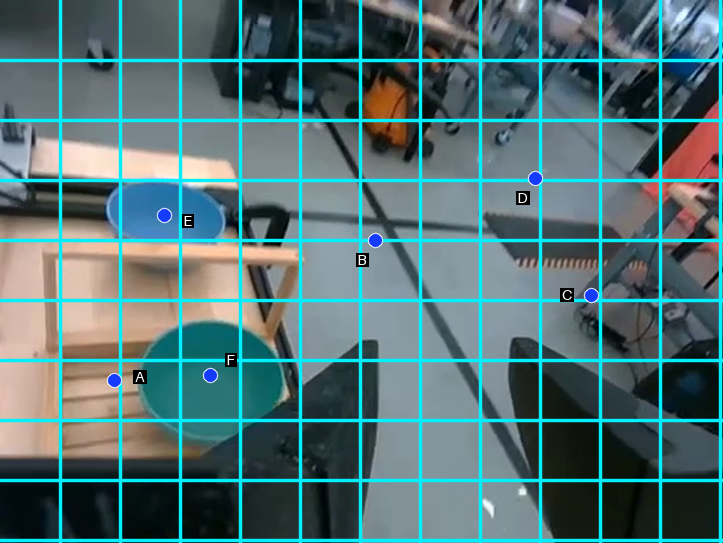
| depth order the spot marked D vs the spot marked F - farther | the spot marked D |
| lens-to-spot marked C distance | 8.5 feet |
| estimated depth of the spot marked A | 1.8 feet |
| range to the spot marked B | 7.9 feet |
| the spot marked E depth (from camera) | 2.4 feet |
